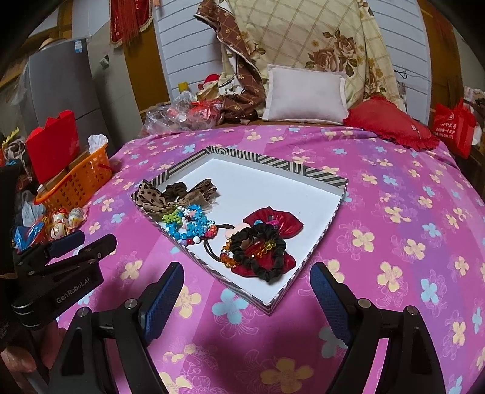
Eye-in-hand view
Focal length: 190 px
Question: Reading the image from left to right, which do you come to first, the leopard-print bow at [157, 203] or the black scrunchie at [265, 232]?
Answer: the leopard-print bow

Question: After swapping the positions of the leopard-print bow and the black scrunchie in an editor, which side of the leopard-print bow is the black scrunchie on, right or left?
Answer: left

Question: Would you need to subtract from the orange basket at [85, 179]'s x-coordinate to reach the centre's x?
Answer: no

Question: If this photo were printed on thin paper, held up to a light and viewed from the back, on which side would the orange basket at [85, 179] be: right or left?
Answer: right

